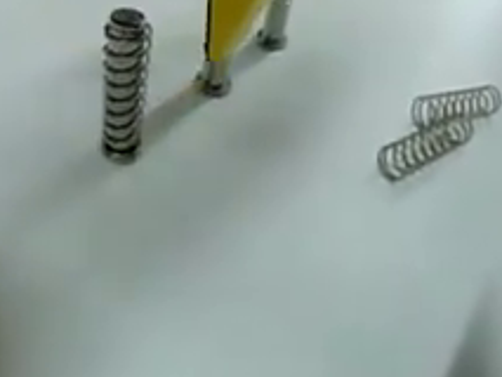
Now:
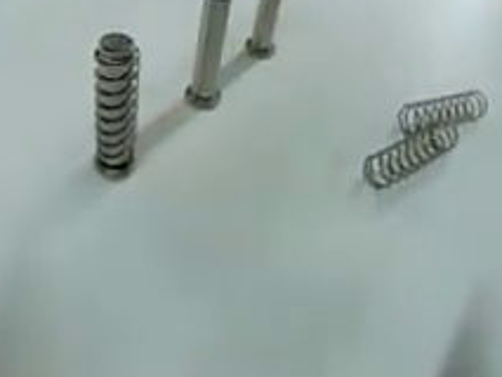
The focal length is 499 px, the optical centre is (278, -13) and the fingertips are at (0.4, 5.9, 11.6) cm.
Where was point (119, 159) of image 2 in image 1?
[126, 142]
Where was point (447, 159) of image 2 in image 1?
[461, 152]
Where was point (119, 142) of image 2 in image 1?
[126, 124]
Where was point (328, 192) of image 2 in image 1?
[339, 183]
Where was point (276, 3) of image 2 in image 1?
out of view
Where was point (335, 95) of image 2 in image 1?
[348, 87]
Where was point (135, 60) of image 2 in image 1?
[146, 36]
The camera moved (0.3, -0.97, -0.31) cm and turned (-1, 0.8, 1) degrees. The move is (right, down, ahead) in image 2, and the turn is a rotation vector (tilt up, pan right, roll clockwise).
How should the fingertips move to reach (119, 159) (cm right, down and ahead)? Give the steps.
Match in image 1: (126, 142)
Lens distortion: too large to triangulate
Estimated depth: about 16.9 cm
Right of the camera: about -5.9 cm
Down from the camera: about 6.3 cm
From the fingertips = (right, down, depth) - fingertips = (-5.9, 6.3, 16.9) - (0.4, 5.9, 11.6) = (-6.3, 0.4, 5.3) cm
If I closed now, would that point be between the fingertips? no
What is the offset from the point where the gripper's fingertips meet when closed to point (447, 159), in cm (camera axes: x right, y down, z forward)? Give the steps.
Match in image 1: (461, 152)
Lens distortion: large, but it has little effect on this depth
Without the rotation = (461, 152) rotated by (1, -0.8, -1) degrees = (455, 138)
Shift in y = 138 - 159 = -21 px
Pixels from centre = 138 - (-13) = 151 px
Depth = (focal length * move down - pixels from centre * move ahead) / shift = (499 * (-0.97) - 151 * (-0.31)) / (-21) = (-484.03 - (-46.81)) / (-21) = -437.22 / (-21) = 20.8 cm
Right of the camera: about 7.7 cm
Down from the camera: about 7.8 cm
From the fingertips = (right, down, depth) - fingertips = (7.7, 7.8, 20.8) - (0.4, 5.9, 11.6) = (7.3, 1.9, 9.2) cm
If I closed now, would that point be between the fingertips? no
